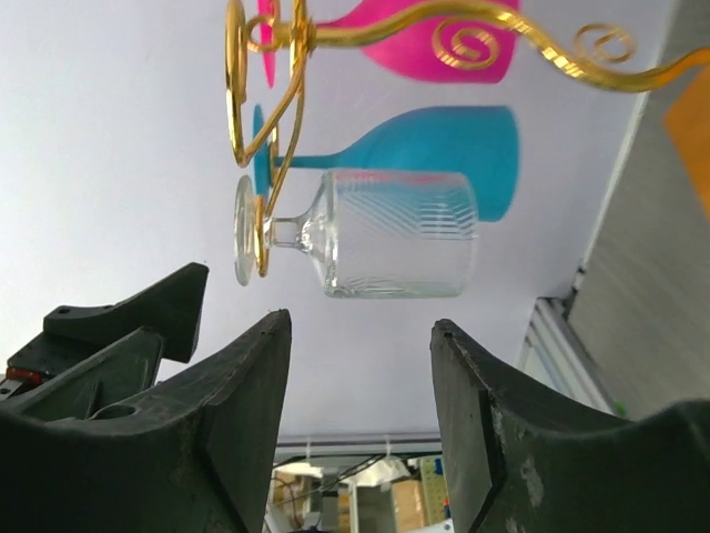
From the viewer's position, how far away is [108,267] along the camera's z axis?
0.618 meters

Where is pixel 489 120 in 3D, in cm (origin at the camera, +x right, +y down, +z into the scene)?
(8.6, -9.3, 30.4)

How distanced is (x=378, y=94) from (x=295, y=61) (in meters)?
0.294

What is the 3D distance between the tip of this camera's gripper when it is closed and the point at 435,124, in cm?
19.7

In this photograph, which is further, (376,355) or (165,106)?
(376,355)

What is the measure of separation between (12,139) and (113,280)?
0.642ft

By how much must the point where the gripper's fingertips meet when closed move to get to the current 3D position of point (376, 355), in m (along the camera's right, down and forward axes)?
(0.032, 0.117, 0.570)

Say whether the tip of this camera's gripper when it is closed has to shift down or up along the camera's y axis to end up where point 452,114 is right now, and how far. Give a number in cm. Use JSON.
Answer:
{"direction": "up", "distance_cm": 11.5}

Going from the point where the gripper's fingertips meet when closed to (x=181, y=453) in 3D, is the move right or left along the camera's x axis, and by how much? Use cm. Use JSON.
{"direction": "left", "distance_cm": 2.3}

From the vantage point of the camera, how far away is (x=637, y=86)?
0.833ft

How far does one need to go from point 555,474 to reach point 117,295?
0.681 meters

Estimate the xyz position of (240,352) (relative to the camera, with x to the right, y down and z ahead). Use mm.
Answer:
(-25, 19, 106)

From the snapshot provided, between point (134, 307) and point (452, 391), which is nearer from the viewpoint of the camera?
point (452, 391)

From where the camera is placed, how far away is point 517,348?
725 millimetres

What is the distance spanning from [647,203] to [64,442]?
50.8 cm

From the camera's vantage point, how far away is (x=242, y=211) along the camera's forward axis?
23.7 cm

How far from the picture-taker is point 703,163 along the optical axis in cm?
35.0

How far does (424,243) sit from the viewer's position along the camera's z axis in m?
0.231

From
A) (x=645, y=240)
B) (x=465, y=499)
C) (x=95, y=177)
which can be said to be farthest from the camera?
(x=95, y=177)

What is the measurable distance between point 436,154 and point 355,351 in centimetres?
45.9

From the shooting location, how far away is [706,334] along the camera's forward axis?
372 millimetres

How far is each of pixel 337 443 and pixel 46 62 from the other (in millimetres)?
666

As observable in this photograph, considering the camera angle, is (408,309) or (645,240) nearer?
(645,240)

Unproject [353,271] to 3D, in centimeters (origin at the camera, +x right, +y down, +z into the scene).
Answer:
(-0.1, 0.2, 23.5)

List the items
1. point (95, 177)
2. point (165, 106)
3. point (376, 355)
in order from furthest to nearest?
point (376, 355) → point (95, 177) → point (165, 106)

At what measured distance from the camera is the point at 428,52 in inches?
12.59

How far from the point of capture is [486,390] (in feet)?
0.275
